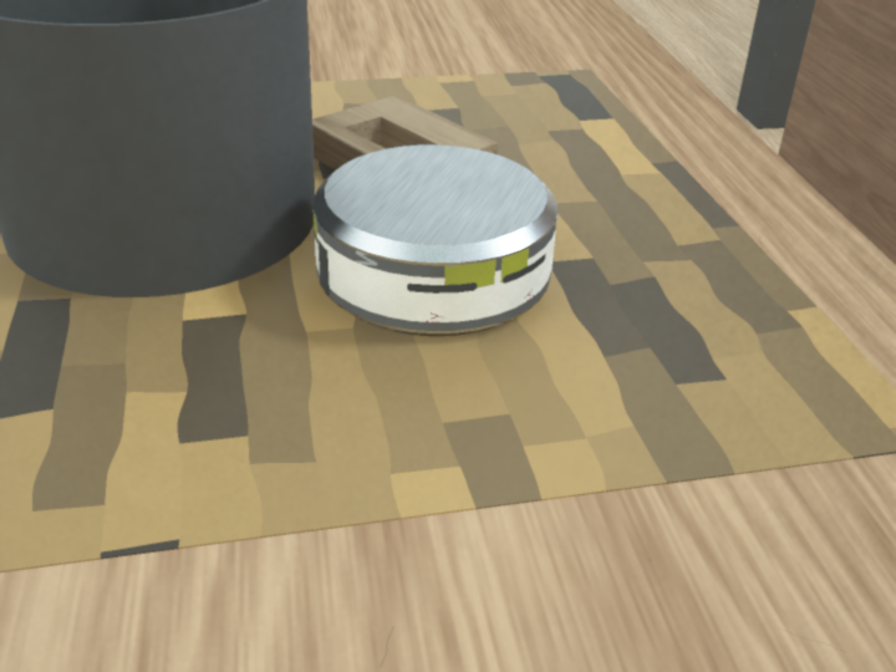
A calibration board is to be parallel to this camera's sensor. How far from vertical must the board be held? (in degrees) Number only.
35
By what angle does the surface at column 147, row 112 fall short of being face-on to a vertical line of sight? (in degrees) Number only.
90
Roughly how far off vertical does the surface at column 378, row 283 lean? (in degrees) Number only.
0
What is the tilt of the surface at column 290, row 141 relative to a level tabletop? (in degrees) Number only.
89
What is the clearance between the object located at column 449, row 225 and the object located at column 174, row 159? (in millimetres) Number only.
12
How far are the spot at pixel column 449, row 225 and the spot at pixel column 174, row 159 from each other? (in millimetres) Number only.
91
